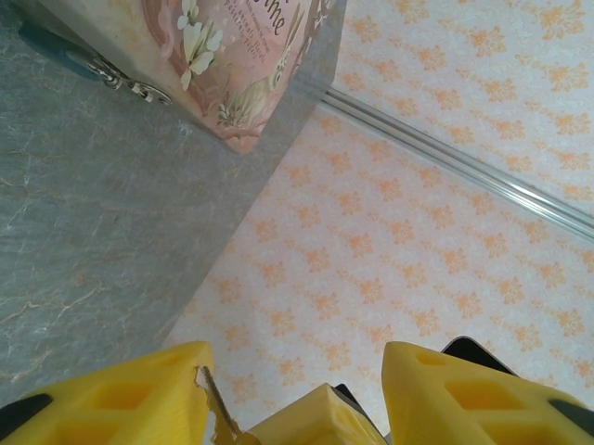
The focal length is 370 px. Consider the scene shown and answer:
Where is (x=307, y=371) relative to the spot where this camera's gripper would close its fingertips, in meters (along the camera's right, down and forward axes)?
(0.028, 0.247, 0.599)

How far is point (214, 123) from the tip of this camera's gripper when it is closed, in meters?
0.146

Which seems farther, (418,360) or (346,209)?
(346,209)

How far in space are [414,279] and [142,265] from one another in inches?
21.18

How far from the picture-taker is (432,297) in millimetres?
732

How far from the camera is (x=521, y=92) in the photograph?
58.2 cm

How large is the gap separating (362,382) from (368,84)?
594mm

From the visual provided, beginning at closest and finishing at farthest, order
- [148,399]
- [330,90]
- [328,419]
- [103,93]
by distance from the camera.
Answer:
1. [148,399]
2. [328,419]
3. [103,93]
4. [330,90]

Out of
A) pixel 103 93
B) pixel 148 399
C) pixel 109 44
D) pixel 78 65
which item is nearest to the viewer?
pixel 148 399

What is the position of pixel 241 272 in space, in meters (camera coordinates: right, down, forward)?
(-0.102, 0.099, 0.739)

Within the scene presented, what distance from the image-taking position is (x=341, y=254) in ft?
2.473

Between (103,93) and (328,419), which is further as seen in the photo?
(103,93)

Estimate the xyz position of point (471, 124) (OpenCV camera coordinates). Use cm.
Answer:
(34.5, -19.1, 70.1)

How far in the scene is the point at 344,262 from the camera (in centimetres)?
74.9

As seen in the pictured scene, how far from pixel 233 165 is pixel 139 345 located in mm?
294

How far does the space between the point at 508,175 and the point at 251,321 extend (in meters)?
0.612

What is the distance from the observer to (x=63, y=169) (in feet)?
0.767

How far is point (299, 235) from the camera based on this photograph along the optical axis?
0.764m

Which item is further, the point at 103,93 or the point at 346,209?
the point at 346,209

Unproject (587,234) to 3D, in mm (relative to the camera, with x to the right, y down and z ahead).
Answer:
(611, 22, 748)

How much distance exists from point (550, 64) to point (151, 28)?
598mm

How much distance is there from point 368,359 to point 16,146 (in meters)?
0.658

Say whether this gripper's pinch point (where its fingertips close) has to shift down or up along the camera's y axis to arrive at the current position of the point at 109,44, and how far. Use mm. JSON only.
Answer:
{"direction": "up", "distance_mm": 92}

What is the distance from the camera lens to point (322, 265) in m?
0.747

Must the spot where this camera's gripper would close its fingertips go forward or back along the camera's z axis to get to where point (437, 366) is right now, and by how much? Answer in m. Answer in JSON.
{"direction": "back", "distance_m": 0.018}

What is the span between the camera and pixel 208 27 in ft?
0.503

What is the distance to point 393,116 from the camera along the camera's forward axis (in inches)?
31.52
